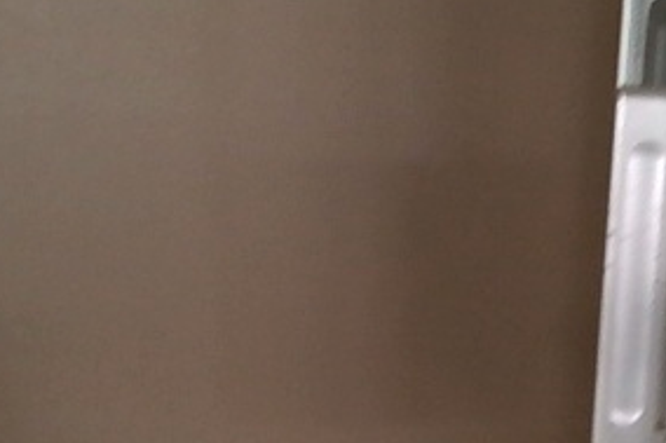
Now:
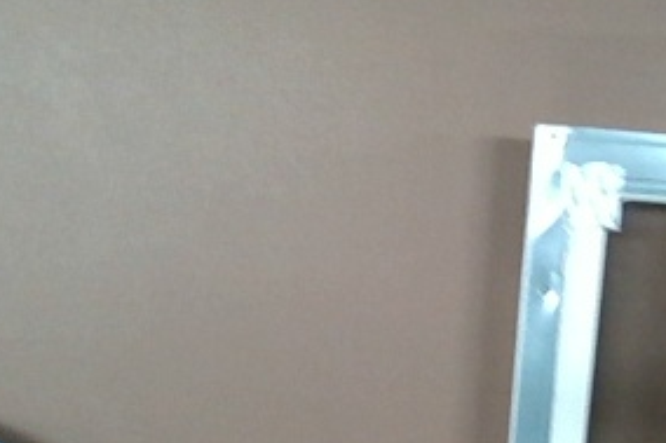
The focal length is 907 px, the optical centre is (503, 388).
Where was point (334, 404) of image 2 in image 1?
[127, 247]
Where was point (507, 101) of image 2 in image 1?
out of view
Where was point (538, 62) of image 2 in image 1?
out of view
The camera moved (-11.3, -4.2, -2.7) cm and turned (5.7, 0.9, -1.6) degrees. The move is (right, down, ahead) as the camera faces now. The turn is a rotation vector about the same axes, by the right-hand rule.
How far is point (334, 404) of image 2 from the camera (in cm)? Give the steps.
In image 1: (127, 247)
Lens distortion: small
Corrected for the turn = (127, 247) rotated by (-5.7, -0.9, 1.6) degrees = (117, 327)
Parallax in x = 117 - 334 = -217 px
Pixels from centre = 117 - 503 = -386 px
Depth = (focal length * move right - pixels from centre * move ahead) / parallax = (907 * (-11.3) - (-386) * (-2.7)) / (-217) = (-10249.1 - 1042.2) / (-217) = -11291.3 / (-217) = 52.0 cm
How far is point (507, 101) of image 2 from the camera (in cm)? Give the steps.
In image 1: out of view, so can't triangulate
Depth by eye ≈ 49.7 cm
